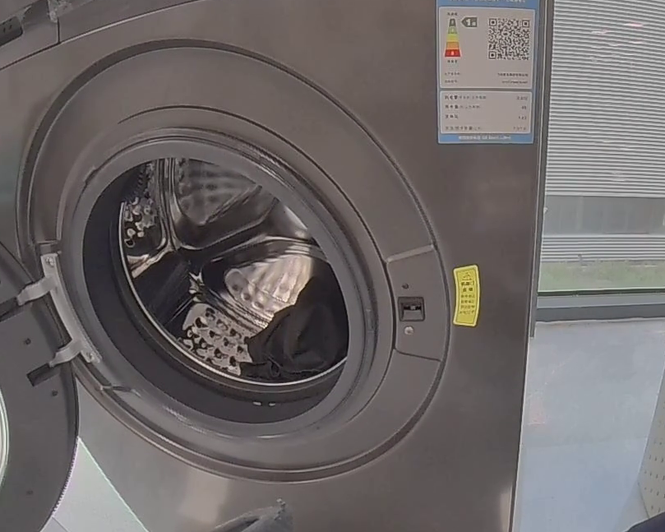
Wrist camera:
1. Camera distance of pixel (621, 109)?
(a) 19.2 in
(b) 10.7 in
(c) 34.3 in
(c)
2. Depth check: which is nearer the camera, pixel (366, 7) or the drum at pixel (191, 223)?
(a) pixel (366, 7)
(b) the drum at pixel (191, 223)
(a)
3. Pixel (513, 297) to the drum at pixel (191, 223), how far?
(a) 22.7 in
(b) 13.6 in
(c) 63.4 in
(d) 38.0 in
(a)
